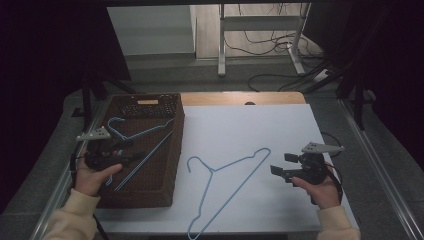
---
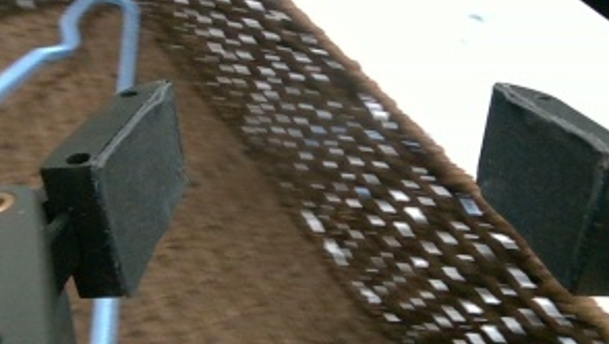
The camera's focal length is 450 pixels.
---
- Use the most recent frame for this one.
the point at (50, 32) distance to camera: 11.8 inches.
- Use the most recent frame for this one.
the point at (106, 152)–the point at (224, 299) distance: 6.9 inches.
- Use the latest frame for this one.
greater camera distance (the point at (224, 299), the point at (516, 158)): The point at (224, 299).
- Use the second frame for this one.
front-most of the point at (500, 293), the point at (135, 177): The point at (135, 177).
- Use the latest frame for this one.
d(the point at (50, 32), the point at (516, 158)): 12.3 inches.
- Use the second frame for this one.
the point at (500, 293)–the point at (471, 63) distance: 12.1 inches.
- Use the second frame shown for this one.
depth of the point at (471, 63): 17.0 inches.
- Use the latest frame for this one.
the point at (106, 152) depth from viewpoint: 3.0 inches.
